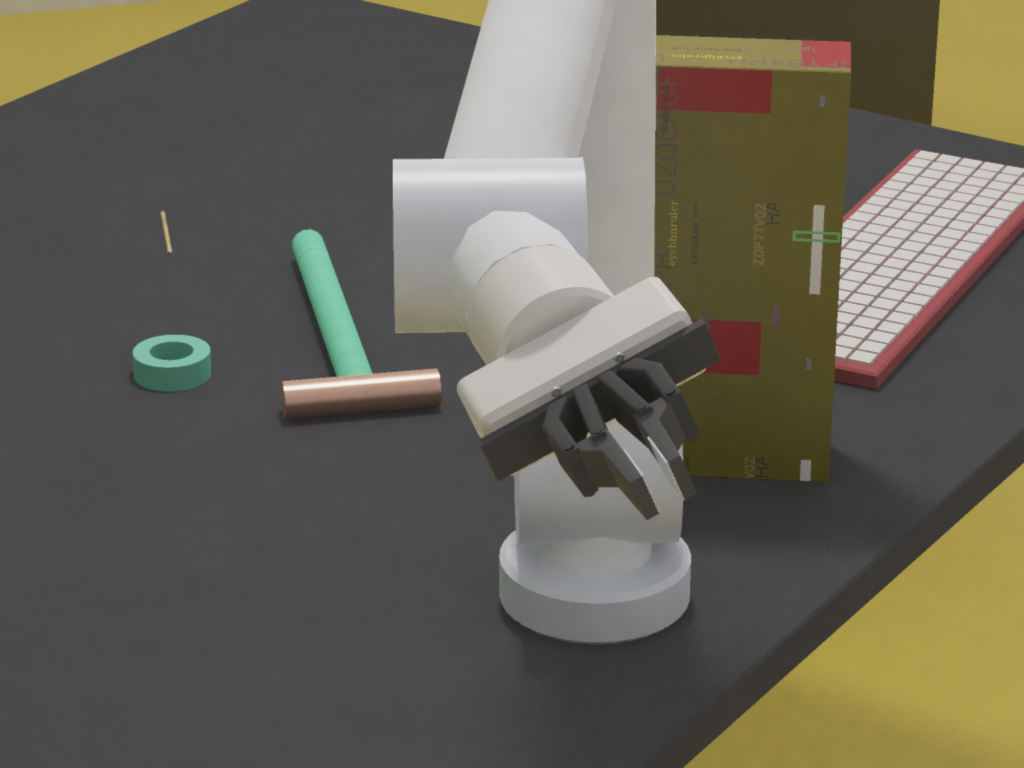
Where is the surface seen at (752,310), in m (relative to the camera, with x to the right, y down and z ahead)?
(0.158, -0.048, 1.964)

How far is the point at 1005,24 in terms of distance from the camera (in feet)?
17.283

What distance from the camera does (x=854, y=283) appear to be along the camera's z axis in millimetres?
2272

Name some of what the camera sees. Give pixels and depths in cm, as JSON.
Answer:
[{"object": "hammer", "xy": [346, 353], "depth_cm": 213.7}]

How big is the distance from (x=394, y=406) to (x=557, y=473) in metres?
0.337

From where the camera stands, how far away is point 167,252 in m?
2.365

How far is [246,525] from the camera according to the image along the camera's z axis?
195.6 centimetres

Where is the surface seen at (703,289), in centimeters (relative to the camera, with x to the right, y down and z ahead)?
(12.6, -6.2, 196.1)

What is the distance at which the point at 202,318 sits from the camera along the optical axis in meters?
2.251

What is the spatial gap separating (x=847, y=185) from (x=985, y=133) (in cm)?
234.6

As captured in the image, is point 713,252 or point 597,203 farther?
point 713,252

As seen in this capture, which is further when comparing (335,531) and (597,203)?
(335,531)

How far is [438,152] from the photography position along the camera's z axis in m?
2.563

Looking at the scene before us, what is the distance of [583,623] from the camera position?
1.810 m

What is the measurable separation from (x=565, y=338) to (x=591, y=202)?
0.339m

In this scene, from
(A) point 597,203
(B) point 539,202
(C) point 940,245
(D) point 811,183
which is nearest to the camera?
(B) point 539,202

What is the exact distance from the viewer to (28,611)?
73.01 inches

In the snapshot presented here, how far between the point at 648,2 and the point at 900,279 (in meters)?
0.594
